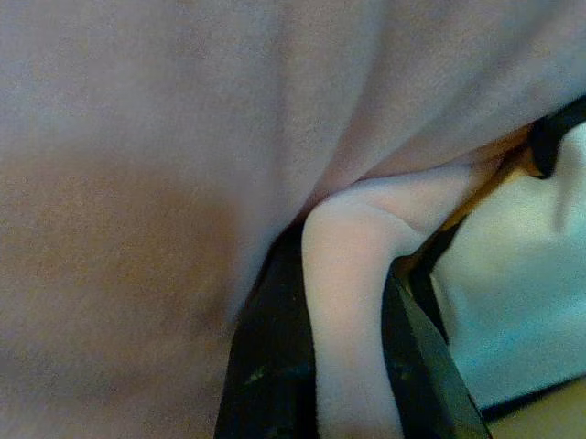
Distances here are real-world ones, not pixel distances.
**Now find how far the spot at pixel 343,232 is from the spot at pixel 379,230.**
0.8 cm

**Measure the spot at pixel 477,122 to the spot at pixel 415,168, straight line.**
1.5 cm

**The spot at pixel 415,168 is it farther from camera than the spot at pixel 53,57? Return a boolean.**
True

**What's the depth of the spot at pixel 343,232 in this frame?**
6.5 cm

